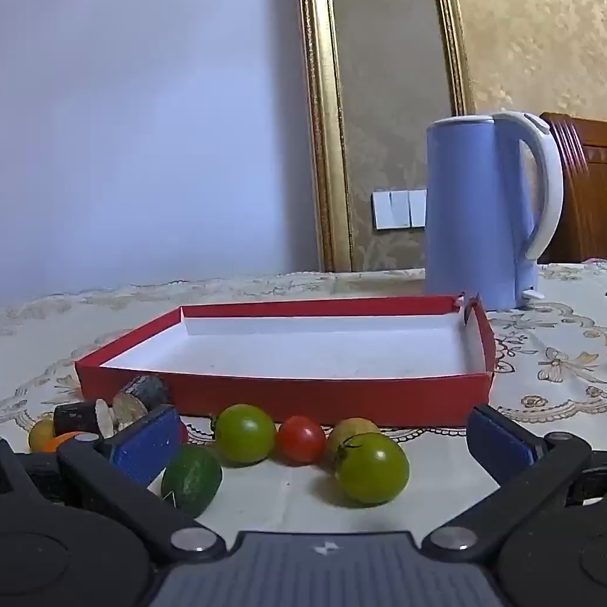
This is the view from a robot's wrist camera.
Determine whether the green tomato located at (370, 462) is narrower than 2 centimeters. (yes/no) no
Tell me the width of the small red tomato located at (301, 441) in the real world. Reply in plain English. 2.7 centimeters wide.
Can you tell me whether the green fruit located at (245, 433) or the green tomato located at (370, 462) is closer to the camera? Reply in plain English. Looks like the green tomato.
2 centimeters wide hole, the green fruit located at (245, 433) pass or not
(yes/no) no
